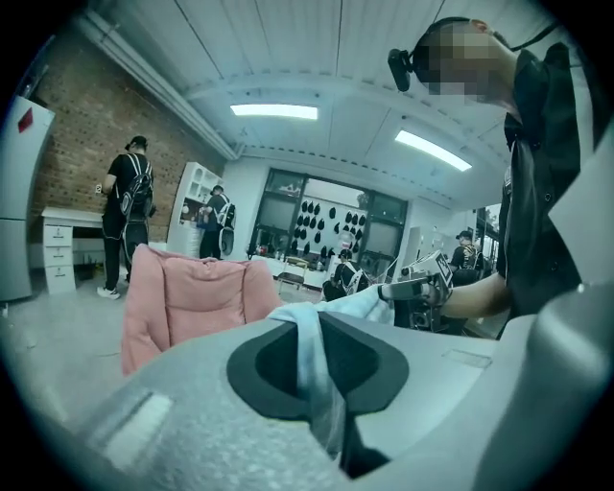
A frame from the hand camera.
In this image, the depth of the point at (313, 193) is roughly 3.53m.
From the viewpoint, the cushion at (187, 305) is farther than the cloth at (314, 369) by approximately 0.37m.
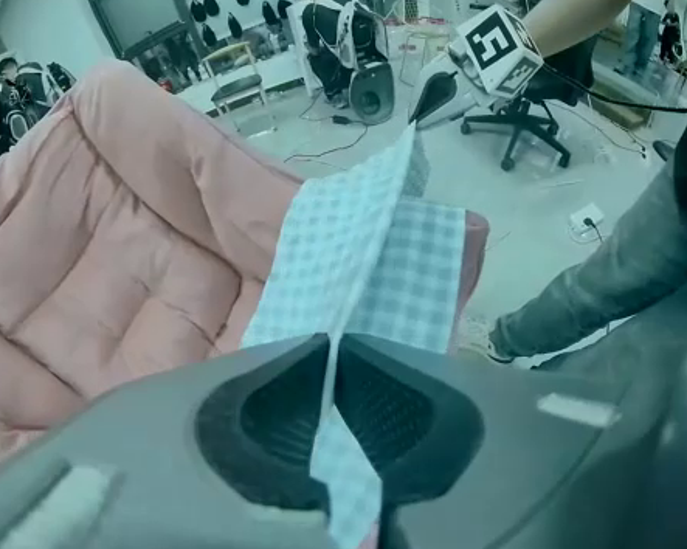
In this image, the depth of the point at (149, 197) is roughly 0.31m.
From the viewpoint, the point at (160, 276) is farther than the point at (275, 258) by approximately 0.08m.
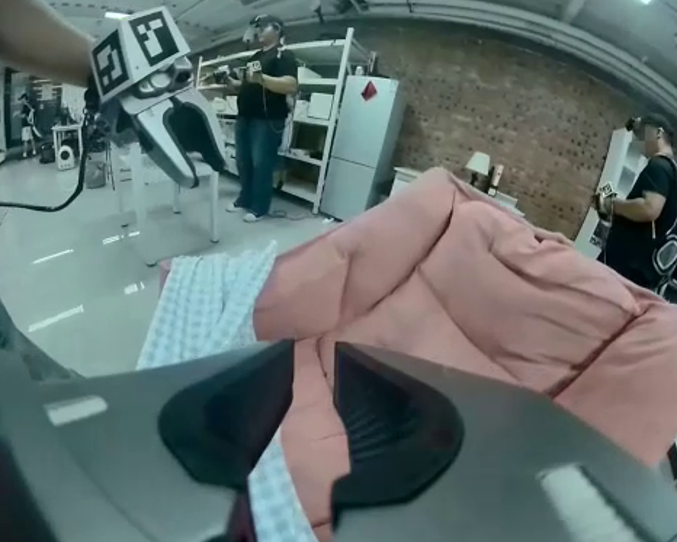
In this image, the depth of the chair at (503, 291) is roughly 0.33m.
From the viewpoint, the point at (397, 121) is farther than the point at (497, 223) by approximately 1.58m.
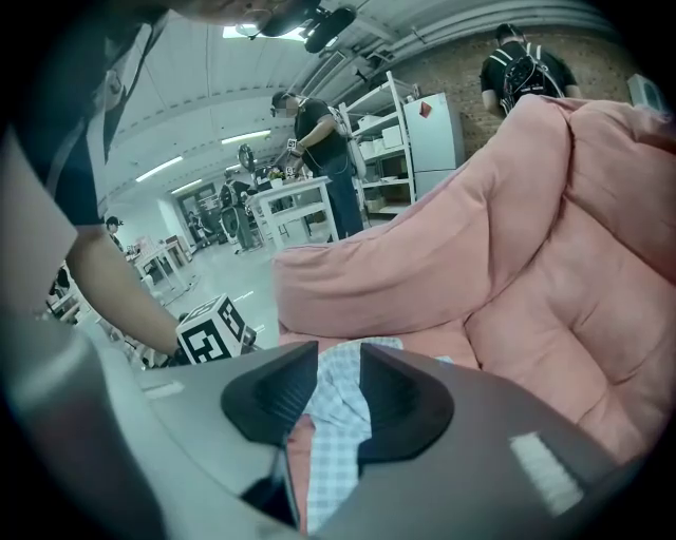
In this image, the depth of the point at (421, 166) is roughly 1.64m.
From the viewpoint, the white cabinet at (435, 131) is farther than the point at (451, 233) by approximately 1.06m.
